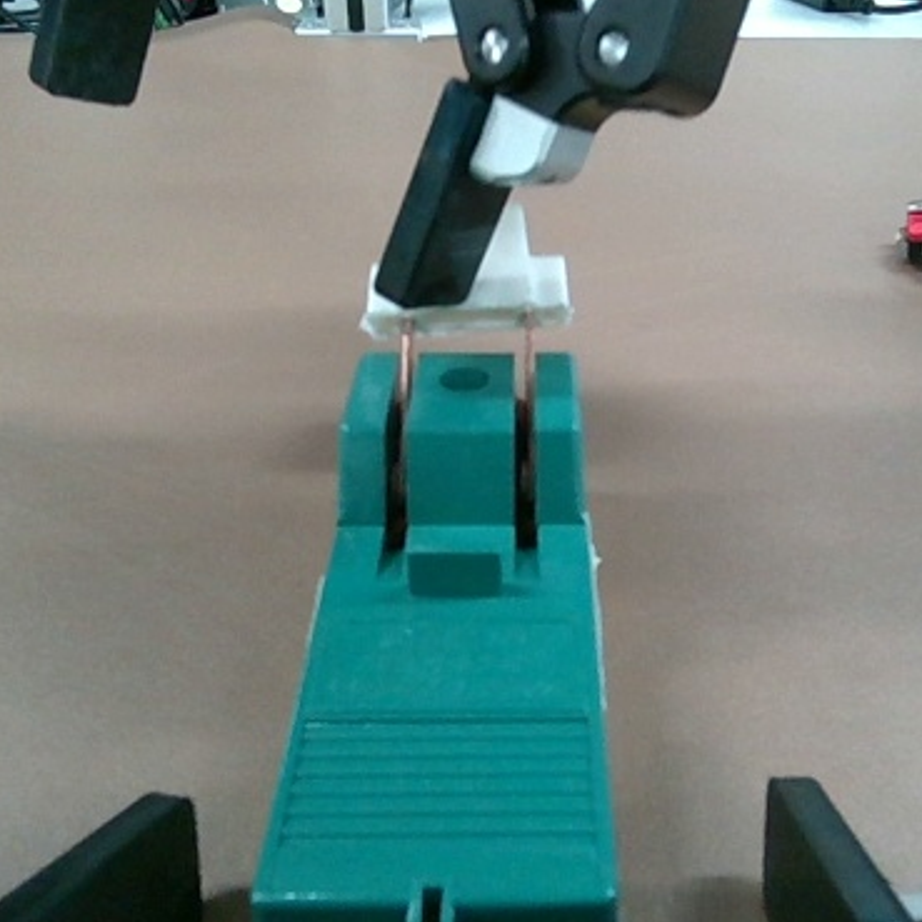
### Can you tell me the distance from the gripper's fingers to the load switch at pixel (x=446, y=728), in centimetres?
about 4 centimetres

